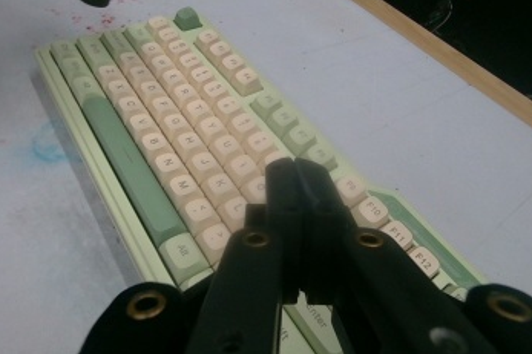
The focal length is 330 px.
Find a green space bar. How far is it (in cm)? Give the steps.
Location: (164, 226)
Opposite edges: (118, 175), (144, 160)
Size in pixels = √((144 - 118)² + (175 - 160)²) = 30 px
True size ≈ 1.7 cm
Distance from the camera = focal length × true size / size in pixels = 330 × 1.7 / 30 = 18.7 cm
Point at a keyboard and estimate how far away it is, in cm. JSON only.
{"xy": [181, 121], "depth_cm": 21.8}
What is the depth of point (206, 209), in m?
0.183
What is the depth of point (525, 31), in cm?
141.0
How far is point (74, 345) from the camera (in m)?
0.159
